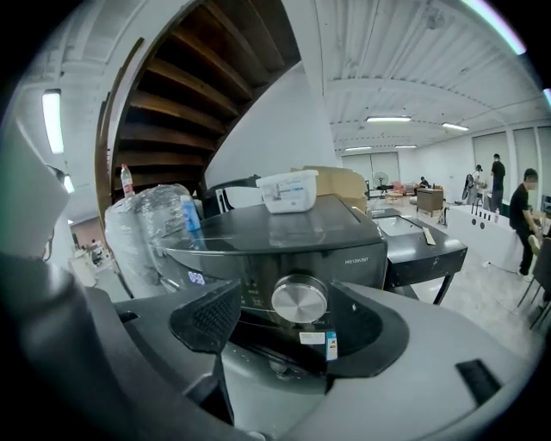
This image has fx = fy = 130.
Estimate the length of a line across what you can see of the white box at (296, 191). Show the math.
True size ≈ 14.6 cm
Edge pixels: (261, 194), (316, 190)
Size in pixels = √((316 - 261)² + (194 - 190)²) = 55 px
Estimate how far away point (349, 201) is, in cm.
76.9
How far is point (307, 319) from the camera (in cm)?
12.8
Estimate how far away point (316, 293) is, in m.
0.122
